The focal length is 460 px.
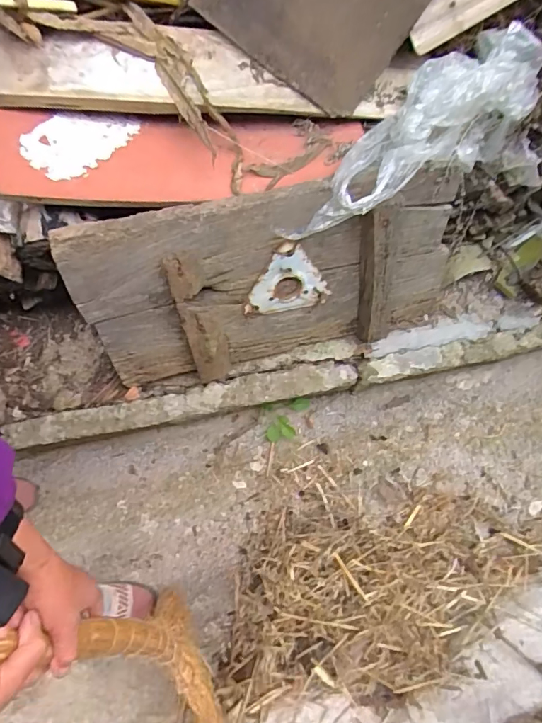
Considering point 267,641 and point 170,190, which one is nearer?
point 170,190

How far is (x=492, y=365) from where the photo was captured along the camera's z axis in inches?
44.53

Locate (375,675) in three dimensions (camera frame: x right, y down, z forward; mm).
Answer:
(191, 573, 851)

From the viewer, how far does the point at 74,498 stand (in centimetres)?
101.5

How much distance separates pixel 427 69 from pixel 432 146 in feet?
0.449

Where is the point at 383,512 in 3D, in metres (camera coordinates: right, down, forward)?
(0.244, 0.325, 0.998)

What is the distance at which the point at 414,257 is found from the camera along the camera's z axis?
2.885 feet

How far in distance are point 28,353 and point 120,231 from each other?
43.6 centimetres

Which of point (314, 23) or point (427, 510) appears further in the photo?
point (427, 510)

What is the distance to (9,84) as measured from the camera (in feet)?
2.112

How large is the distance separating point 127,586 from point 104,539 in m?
0.113

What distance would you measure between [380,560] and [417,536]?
0.359 ft

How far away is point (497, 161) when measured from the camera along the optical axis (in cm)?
85.7

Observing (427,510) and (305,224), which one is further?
(427,510)

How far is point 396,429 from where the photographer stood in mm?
1070

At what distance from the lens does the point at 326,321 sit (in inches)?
36.60

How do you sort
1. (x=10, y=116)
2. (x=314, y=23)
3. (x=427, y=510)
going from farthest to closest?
(x=427, y=510) > (x=314, y=23) > (x=10, y=116)

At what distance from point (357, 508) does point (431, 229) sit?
0.593 metres

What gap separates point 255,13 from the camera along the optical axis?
2.394 feet

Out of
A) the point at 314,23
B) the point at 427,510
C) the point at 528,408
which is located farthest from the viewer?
the point at 528,408

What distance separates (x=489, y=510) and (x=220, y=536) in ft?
1.919

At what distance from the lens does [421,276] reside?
3.018 feet

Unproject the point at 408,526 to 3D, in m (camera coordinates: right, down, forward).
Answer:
(0.293, 0.351, 0.984)
